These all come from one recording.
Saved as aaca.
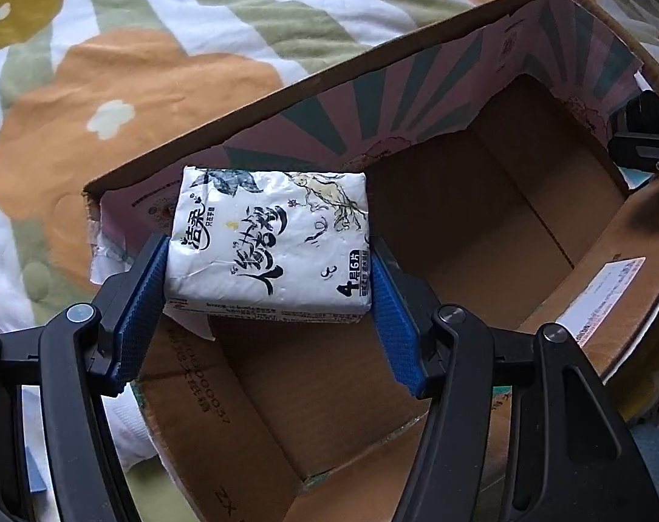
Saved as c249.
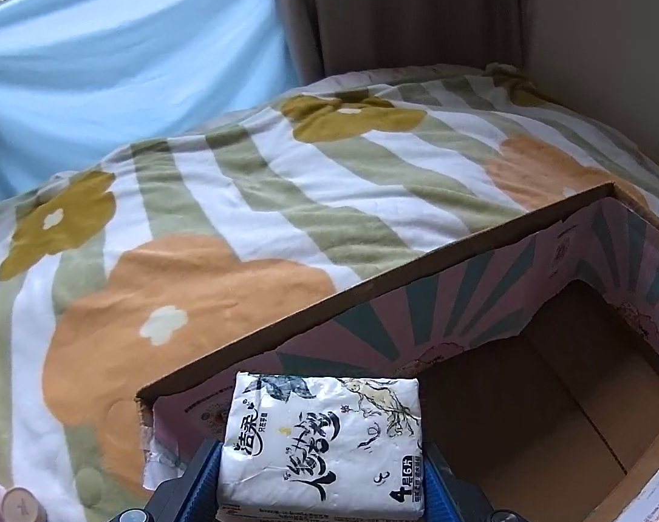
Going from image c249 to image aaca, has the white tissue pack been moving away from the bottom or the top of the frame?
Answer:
The bottom.
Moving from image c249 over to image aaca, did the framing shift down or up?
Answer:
Down.
